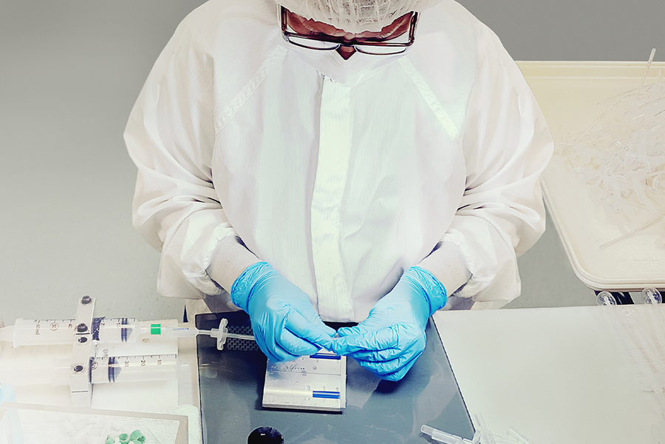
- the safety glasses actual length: 14 centimetres
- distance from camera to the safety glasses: 97 centimetres
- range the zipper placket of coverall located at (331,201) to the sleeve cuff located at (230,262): 15 centimetres
